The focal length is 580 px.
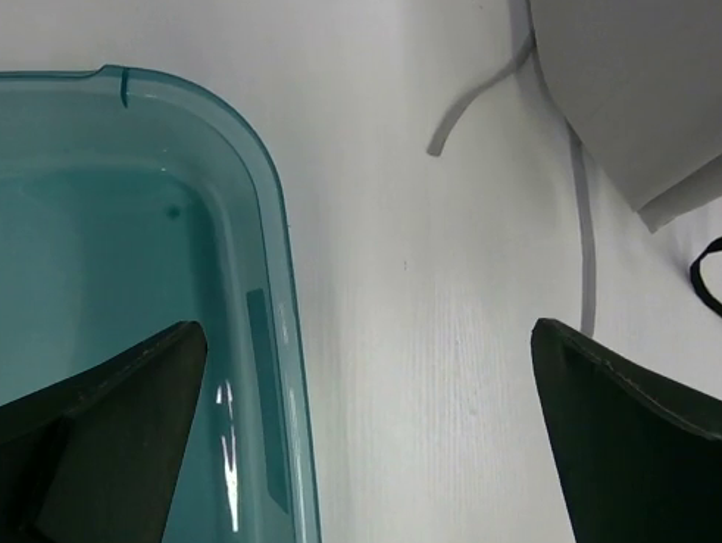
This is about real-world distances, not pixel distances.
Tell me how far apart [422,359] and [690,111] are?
0.740 feet

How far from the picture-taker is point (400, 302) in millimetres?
403

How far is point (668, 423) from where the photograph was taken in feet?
0.26

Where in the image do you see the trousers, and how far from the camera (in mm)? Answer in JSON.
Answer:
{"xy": [685, 38], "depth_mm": 313}

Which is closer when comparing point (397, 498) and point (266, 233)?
point (266, 233)

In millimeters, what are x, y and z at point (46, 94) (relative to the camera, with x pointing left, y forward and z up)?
(159, 285, 89)

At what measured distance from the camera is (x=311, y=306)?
38.8cm

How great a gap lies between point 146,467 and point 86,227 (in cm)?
28.3

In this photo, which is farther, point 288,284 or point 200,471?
point 200,471

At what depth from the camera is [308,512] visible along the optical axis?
30.3 cm

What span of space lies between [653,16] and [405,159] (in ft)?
0.57

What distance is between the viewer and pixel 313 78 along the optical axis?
39.5 cm

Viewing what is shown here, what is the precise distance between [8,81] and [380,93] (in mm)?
229

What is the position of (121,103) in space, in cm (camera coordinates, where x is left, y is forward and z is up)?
(12.4, 29.4, 8.7)

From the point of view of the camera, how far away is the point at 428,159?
41.2 cm

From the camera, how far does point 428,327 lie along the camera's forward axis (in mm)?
407

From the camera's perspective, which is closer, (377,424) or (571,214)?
(377,424)

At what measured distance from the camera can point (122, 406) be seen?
102 millimetres
